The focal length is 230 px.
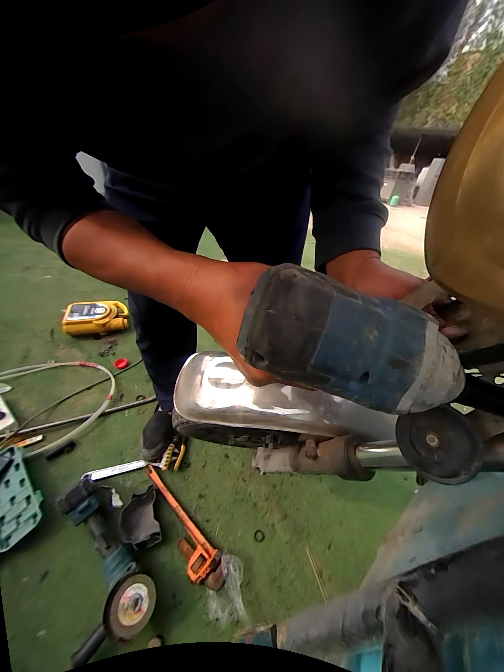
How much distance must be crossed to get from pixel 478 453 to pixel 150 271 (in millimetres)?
295

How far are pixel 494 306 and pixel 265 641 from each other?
514mm

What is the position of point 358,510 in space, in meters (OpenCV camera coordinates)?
(0.340, 0.558, 0.747)

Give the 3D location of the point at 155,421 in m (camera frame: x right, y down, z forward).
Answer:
(-0.346, 0.305, 0.839)

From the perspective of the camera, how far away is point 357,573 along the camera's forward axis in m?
0.638

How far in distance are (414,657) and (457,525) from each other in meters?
0.241

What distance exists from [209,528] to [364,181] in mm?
880

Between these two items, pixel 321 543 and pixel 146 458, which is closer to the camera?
pixel 321 543

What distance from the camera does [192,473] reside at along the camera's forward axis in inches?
30.67

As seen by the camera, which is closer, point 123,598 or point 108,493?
point 123,598

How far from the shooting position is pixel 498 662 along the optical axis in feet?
0.508

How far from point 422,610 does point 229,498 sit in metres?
0.663

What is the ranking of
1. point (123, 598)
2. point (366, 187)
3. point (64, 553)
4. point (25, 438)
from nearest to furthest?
point (366, 187) → point (123, 598) → point (64, 553) → point (25, 438)

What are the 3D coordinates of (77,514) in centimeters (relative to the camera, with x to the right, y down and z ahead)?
(-45.2, 46.3, 60.7)

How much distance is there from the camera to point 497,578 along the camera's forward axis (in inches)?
5.94

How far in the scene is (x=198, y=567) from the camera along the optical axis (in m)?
0.596

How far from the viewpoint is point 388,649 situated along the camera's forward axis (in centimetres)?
17.1

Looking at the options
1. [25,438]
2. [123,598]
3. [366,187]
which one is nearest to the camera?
[366,187]

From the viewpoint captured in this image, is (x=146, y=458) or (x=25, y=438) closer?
(x=146, y=458)

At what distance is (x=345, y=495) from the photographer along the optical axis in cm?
77.1

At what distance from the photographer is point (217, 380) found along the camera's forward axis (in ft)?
1.226

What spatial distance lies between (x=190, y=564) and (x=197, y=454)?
28.0 cm

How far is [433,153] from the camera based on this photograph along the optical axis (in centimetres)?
50.6
